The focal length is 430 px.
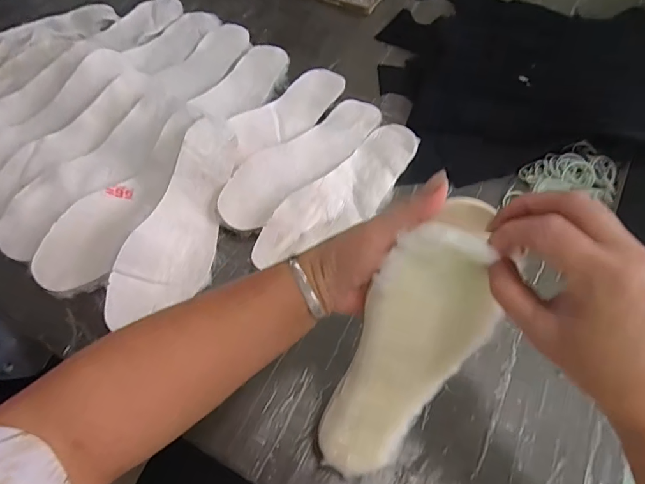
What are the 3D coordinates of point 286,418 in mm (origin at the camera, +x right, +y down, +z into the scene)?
(-35, 173, 422)

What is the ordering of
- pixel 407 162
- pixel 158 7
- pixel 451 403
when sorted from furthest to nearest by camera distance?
pixel 158 7 > pixel 407 162 > pixel 451 403

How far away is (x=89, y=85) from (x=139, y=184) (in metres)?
0.163

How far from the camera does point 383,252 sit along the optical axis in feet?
0.929

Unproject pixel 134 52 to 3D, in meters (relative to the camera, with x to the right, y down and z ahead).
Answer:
(-0.261, -0.263, 0.596)

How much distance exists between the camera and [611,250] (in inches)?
8.45

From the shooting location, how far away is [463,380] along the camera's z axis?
1.443 feet

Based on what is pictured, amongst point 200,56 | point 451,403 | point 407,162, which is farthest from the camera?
point 200,56

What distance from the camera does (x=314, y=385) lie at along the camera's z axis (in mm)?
437

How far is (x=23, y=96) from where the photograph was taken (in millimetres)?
572

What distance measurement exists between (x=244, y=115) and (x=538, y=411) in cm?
48.0

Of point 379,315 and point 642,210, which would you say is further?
point 642,210

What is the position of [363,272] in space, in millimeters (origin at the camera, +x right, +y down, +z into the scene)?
(28, 21, 294)

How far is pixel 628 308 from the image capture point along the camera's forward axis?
0.685 feet

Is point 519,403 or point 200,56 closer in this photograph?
point 519,403

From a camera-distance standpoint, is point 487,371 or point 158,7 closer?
point 487,371

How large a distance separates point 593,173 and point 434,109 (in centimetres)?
22.3

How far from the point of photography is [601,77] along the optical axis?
0.631 metres

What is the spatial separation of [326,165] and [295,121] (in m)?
0.088

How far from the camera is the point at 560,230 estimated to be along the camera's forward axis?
0.227m

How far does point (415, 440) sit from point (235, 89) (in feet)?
1.628

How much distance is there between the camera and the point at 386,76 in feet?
2.176

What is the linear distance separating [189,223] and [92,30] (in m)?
0.401
